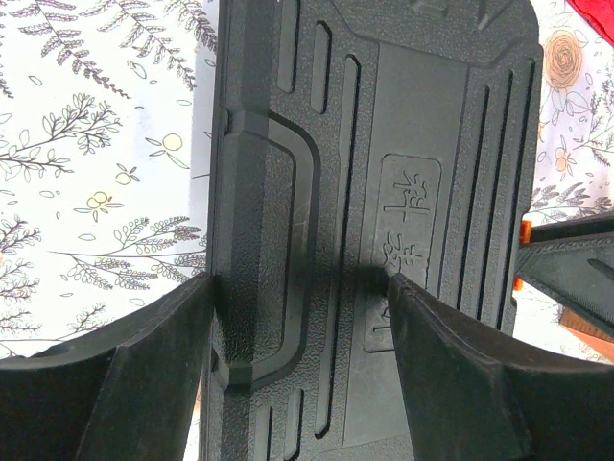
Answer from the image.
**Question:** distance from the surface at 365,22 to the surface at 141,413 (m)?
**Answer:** 0.136

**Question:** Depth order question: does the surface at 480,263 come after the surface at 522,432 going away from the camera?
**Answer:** Yes

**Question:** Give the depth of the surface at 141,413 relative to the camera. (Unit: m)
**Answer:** 0.083

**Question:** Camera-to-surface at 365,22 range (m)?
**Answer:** 0.129

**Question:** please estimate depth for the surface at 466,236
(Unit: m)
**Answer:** 0.160

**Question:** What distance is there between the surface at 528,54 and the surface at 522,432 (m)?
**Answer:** 0.158

